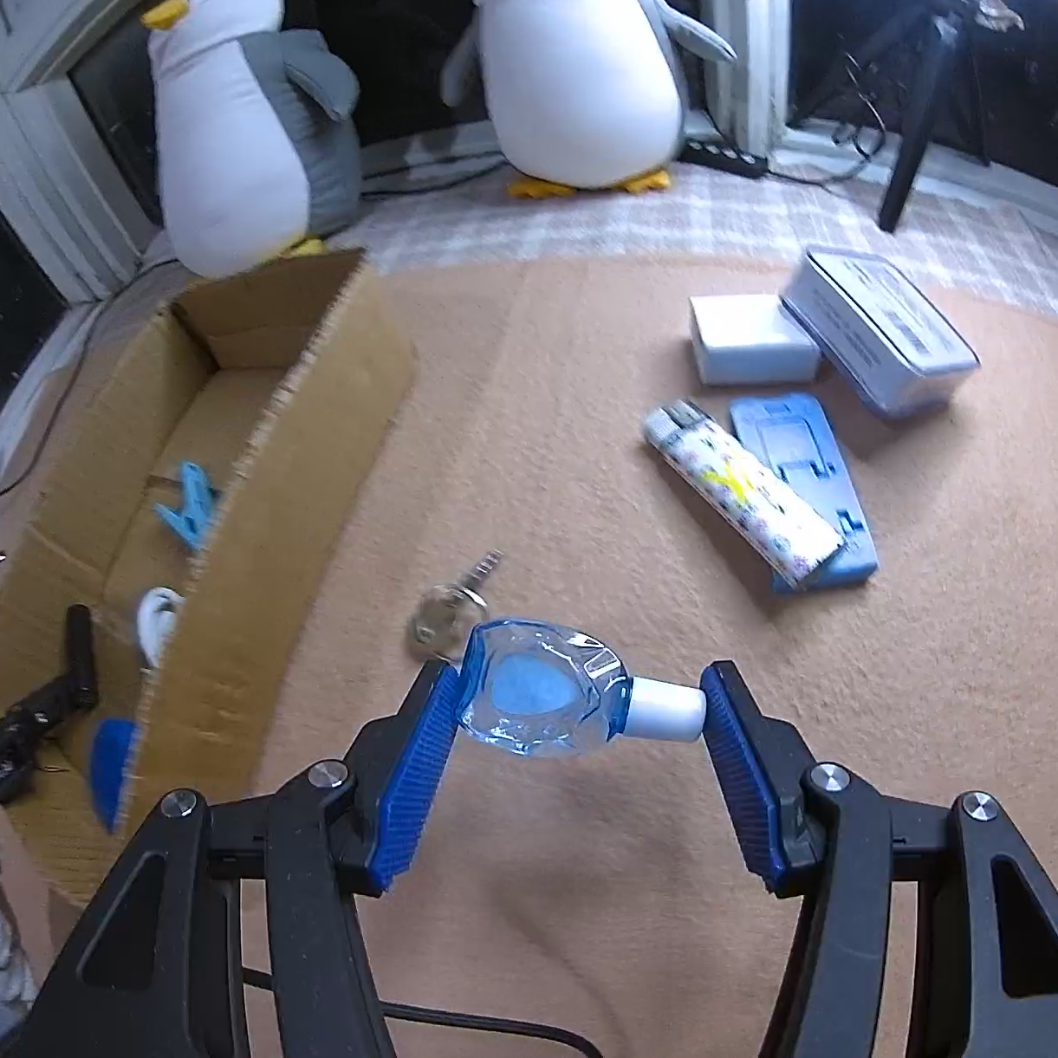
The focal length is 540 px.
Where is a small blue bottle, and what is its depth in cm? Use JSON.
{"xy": [542, 688], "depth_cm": 11.4}
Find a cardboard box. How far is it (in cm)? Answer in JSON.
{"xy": [273, 375], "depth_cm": 24.5}
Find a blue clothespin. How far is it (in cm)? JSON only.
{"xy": [191, 523], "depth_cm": 19.6}
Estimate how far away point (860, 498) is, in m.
0.17
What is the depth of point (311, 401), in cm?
15.6
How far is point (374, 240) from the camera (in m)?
0.31
